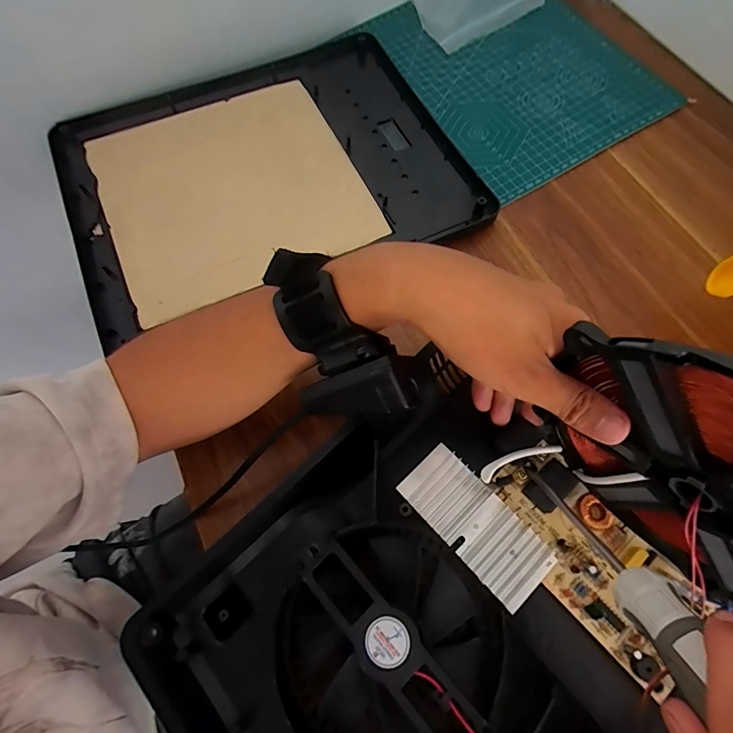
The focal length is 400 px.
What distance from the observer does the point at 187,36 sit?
0.315 metres

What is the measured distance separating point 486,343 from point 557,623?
0.194m

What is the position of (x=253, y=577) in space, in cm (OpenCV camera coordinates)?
(-7.5, 14.0, 26.9)

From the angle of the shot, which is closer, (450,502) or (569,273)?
(450,502)

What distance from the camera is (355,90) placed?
0.428 m

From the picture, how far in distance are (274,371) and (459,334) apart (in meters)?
0.113

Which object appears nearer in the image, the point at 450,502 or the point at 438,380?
the point at 450,502

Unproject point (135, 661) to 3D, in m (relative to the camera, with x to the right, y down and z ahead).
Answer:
(-0.136, 0.173, 0.237)

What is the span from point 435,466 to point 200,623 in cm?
18.2

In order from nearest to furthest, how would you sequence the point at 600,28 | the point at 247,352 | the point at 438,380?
the point at 247,352 → the point at 438,380 → the point at 600,28

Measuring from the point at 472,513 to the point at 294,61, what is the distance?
485 mm

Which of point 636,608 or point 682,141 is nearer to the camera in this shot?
point 636,608

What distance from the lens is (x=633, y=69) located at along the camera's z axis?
415 millimetres

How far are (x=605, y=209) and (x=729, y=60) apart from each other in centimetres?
32.5

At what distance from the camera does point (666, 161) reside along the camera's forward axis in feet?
1.228

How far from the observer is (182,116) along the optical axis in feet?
1.431

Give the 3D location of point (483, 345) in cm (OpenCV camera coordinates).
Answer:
(5.4, -1.0, 18.8)

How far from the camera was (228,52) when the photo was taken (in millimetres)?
394

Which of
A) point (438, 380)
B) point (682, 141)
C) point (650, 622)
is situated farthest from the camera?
point (682, 141)

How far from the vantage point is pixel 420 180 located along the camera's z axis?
386 mm

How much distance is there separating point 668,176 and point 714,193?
41mm

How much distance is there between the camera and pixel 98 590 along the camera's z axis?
0.415 metres

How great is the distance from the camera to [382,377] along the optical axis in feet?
0.694
